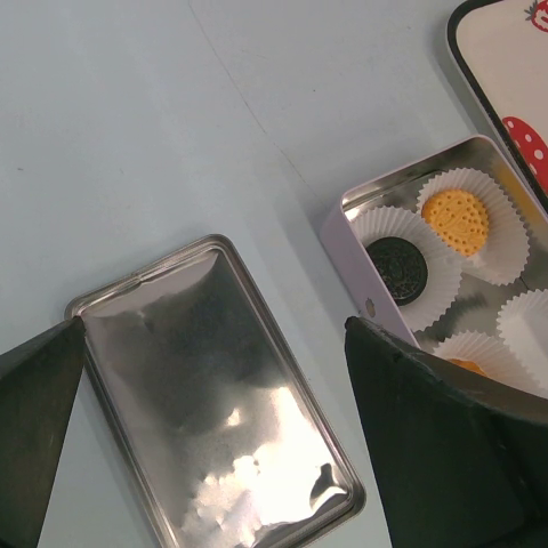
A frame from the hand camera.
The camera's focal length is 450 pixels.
Input: Would you say the tin lid @ [515, 48] is left or right of the gripper?
Output: right
Input: Would you say the black cookie @ [401, 265] is left or right of the gripper?
Output: right
Input: Would you say the tray @ [235, 459] is left or right of the gripper?
Output: right
Input: What is the projected distance from the fingertips to the tin lid @ [515, 48] along the approach direction?
Output: 288 millimeters
Input: Determine the axial distance between the fingertips and the tray @ [235, 459].
Output: 6 millimeters
Input: How much further along its pointing direction must the tool tip go to reach the level of the black cookie @ [401, 265]?
Output: 112 millimeters
